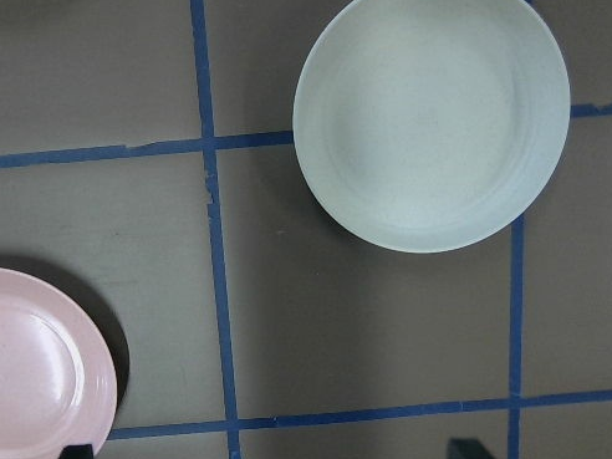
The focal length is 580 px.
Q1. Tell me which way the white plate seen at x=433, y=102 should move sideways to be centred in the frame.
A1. left

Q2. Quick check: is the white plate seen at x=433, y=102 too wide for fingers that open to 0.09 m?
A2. yes

